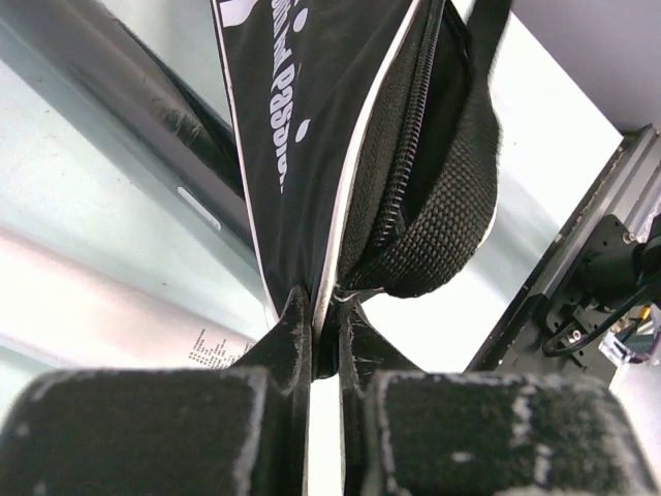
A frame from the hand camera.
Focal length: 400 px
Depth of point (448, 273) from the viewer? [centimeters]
about 12.9 centimeters
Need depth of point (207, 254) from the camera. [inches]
about 12.9 inches
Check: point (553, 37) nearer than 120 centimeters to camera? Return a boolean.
true
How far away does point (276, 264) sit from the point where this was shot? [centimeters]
about 15.1 centimeters
